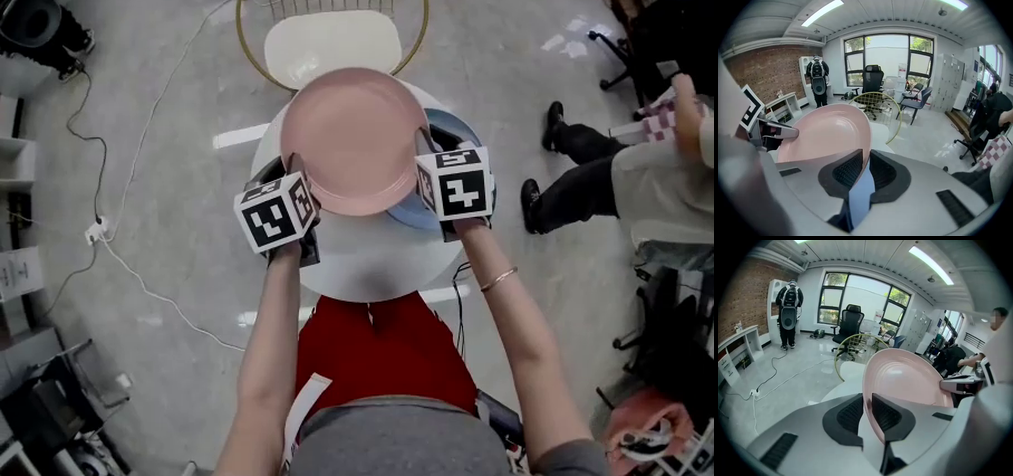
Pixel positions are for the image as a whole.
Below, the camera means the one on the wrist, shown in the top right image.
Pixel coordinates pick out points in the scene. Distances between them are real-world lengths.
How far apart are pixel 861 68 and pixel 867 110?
2.11 metres

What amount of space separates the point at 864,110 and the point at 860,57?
2368 mm

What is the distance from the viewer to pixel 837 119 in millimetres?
181

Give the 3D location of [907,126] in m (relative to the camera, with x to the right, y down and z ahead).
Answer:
(0.850, 0.180, 1.300)

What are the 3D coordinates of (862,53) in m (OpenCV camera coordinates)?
(-0.131, -2.571, 2.230)

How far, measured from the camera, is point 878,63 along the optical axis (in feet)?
7.37

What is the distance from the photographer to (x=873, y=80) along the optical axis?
59.04 inches

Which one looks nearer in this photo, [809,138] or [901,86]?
[809,138]

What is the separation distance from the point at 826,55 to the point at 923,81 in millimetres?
4232

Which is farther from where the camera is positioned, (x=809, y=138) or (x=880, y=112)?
(x=880, y=112)

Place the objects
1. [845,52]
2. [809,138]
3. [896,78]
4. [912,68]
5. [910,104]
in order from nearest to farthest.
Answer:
[809,138] < [910,104] < [896,78] < [912,68] < [845,52]

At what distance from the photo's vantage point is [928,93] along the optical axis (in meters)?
0.88

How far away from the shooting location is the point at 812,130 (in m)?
0.17

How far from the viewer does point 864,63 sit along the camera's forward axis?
2.39 meters

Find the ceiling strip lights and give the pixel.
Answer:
(821,12)

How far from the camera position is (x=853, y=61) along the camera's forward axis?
2530 millimetres

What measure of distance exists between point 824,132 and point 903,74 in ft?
7.98

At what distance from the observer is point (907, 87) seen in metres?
2.25
